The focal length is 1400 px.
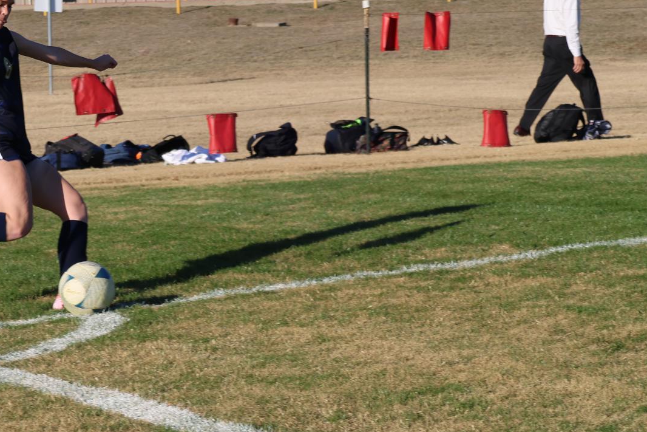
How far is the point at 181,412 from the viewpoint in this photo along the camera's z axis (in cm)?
506

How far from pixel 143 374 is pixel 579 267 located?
9.65ft

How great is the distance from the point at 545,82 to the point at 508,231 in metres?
7.74

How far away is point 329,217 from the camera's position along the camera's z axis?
32.4 ft

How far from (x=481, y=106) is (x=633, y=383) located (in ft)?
61.8

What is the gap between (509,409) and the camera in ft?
16.4

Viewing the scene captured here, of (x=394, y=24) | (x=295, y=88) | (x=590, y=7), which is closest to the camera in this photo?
(x=394, y=24)

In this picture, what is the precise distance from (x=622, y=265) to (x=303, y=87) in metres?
20.4

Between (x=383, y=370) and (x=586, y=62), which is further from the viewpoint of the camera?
(x=586, y=62)

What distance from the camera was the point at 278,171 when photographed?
14.1 metres

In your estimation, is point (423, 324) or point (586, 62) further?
point (586, 62)

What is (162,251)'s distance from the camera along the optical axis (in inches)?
340

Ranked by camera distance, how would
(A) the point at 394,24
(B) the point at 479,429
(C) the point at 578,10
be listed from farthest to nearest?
(A) the point at 394,24
(C) the point at 578,10
(B) the point at 479,429

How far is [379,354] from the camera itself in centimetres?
586

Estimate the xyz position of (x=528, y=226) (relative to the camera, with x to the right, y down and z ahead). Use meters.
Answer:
(1.32, 0.07, 9.06)

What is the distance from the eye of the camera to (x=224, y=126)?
16518mm

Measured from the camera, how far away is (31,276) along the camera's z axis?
7790 millimetres

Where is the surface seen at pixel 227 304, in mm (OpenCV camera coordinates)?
(-476, 438, 6942)

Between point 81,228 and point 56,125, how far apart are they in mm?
14944

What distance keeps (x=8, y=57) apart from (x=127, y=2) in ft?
113

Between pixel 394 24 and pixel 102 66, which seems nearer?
pixel 102 66

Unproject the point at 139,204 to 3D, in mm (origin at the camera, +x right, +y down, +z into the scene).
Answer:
(-1452, -91, 11046)

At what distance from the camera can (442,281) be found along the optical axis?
7406 millimetres
